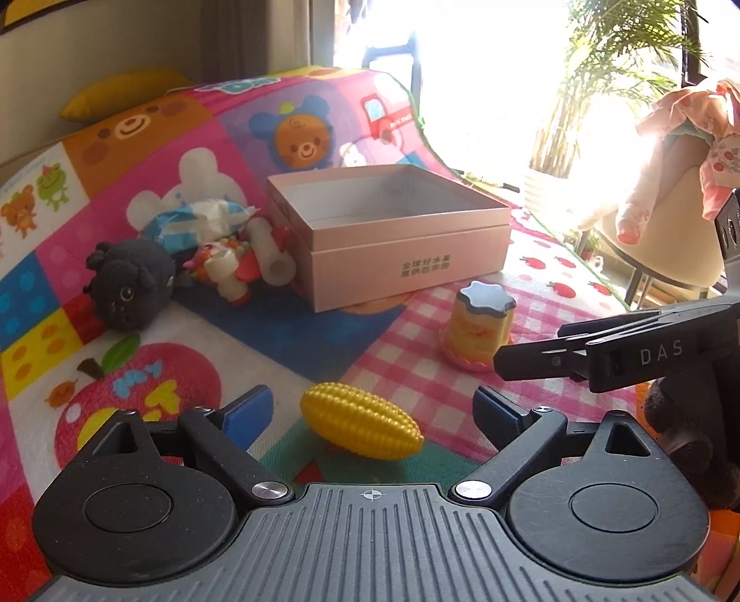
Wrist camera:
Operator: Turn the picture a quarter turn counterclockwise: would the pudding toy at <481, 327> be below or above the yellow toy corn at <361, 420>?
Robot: above
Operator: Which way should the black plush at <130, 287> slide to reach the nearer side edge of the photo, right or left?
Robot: left
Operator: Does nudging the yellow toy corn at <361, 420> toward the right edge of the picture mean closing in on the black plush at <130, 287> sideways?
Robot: no
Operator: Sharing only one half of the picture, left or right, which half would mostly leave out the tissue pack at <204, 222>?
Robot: right
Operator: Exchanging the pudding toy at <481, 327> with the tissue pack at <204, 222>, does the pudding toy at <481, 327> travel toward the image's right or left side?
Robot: left
